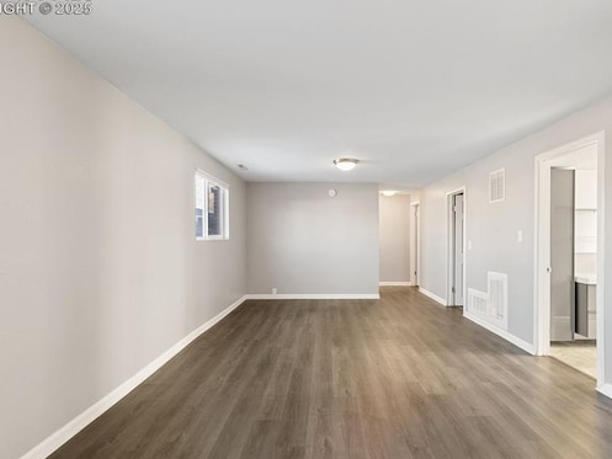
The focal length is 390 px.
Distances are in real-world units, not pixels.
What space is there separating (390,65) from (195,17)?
1.22m

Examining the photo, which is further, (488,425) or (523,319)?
(523,319)

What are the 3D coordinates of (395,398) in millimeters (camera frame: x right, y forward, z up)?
(711, 2968, -1326)

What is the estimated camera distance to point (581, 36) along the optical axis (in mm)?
2078

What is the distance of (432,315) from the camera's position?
6203 mm

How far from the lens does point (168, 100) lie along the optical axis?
3.31 metres

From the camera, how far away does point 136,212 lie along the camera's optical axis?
3.38 meters

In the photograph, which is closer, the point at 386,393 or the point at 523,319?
the point at 386,393

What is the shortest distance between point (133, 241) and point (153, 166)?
0.79 metres

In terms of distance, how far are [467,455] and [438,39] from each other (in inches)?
94.5

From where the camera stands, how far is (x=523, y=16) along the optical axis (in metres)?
1.92

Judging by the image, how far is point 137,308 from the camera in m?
3.39

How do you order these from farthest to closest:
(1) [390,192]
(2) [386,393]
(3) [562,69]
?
1. (1) [390,192]
2. (2) [386,393]
3. (3) [562,69]

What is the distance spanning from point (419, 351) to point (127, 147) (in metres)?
3.53

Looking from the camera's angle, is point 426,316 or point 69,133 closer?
point 69,133

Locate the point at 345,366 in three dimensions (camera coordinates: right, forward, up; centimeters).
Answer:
(40, 376, -135)

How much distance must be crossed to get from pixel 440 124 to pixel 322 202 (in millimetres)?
4475

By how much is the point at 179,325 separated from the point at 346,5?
3659 millimetres

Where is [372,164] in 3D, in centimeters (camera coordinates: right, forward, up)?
(104, 593, 101)

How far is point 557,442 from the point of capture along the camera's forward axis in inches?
89.1

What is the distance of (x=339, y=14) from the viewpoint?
196cm

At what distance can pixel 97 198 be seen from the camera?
2.85 meters

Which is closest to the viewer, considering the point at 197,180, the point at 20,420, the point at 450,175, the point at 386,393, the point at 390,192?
the point at 20,420
